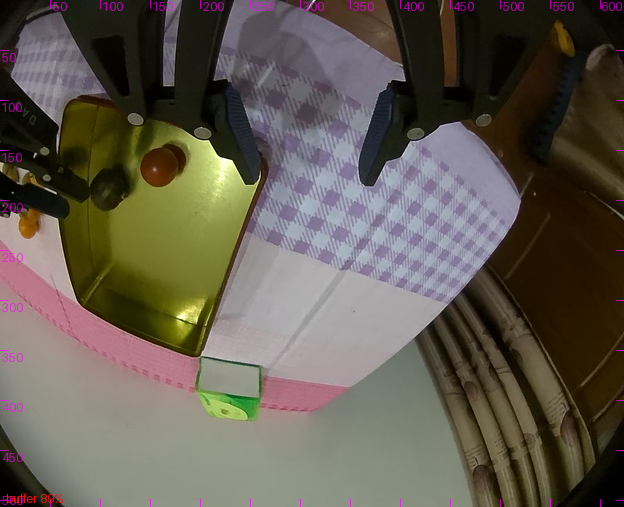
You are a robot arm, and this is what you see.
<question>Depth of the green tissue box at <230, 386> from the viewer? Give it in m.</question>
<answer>0.287m</answer>
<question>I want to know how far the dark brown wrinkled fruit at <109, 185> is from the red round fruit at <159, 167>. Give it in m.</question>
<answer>0.057m</answer>
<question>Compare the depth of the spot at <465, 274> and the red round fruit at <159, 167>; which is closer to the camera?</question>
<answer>the red round fruit at <159, 167></answer>
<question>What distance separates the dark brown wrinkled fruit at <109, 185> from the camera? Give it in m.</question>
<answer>0.142m</answer>
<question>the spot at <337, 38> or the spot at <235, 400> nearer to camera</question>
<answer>the spot at <337, 38></answer>
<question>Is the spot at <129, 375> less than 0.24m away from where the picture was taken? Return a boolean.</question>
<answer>false</answer>
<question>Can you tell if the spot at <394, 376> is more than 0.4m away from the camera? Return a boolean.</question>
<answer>true</answer>
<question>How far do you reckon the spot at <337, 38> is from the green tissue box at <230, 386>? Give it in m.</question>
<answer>0.413m</answer>
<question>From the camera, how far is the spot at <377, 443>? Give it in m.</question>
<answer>0.452m</answer>
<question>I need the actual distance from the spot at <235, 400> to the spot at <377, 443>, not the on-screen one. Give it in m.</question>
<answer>0.453m</answer>
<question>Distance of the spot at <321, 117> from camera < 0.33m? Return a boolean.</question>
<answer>true</answer>
